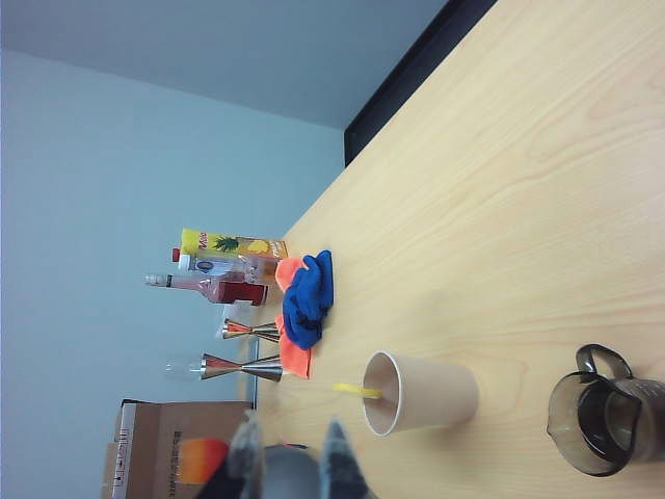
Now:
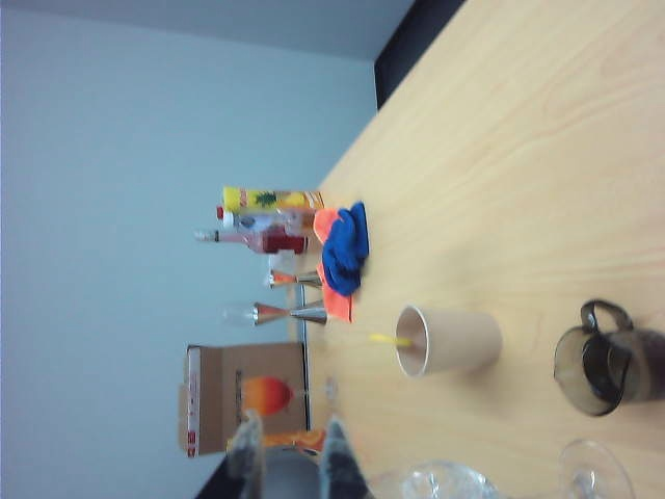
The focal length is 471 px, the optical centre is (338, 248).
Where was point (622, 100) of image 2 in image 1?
[612, 142]
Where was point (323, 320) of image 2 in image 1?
[277, 376]
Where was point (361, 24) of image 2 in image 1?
[332, 92]
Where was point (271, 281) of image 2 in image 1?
[225, 331]
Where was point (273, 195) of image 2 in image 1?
[235, 241]
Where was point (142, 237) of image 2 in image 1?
[87, 281]
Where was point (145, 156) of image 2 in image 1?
[102, 197]
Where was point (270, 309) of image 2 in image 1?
[220, 361]
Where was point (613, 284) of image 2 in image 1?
[605, 331]
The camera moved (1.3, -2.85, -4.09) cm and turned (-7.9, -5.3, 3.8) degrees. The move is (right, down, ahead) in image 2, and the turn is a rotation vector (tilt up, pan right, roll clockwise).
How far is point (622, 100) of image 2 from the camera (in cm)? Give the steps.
Match in image 1: (612, 142)
Lens distortion: small
Corrected for the turn = (612, 142) rotated by (7.9, 5.3, -3.8) degrees = (678, 40)
Shift in y = 40 - 100 = -60 px
Pixels from centre = 40 - 248 = -208 px
Depth = (focal length × move down - pixels from centre × move ahead) / shift = (471 × (-2.85) - (-208) × (-4.09)) / (-60) = (-1342.35 - 850.72) / (-60) = -2193.07 / (-60) = 36.6 cm
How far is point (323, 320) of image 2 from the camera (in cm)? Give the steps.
Match in image 1: (277, 376)
Lens distortion: small
Corrected for the turn = (277, 376) rotated by (7.9, 5.3, -3.8) degrees = (328, 310)
Shift in y = 310 - 320 = -10 px
Pixels from centre = 310 - 248 = 62 px
Depth = (focal length × move down - pixels from centre × move ahead) / shift = (471 × (-2.85) - 62 × (-4.09)) / (-10) = (-1342.35 - (-253.58)) / (-10) = -1088.77 / (-10) = 108.9 cm
